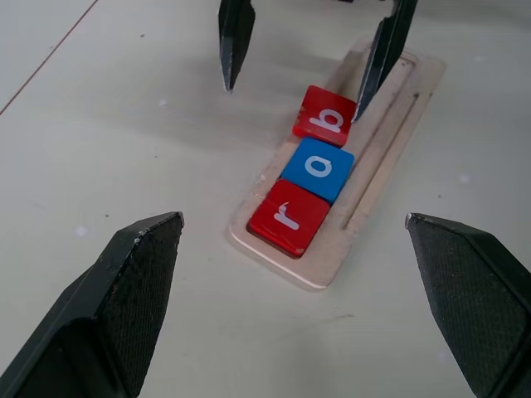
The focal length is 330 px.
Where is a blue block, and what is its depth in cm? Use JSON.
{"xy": [319, 167], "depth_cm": 17.7}
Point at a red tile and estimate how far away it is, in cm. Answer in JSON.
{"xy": [288, 219], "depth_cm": 16.5}
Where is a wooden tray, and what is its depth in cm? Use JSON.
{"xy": [380, 134], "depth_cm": 19.3}
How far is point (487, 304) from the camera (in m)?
0.066
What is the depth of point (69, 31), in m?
0.242
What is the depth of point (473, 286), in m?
0.071
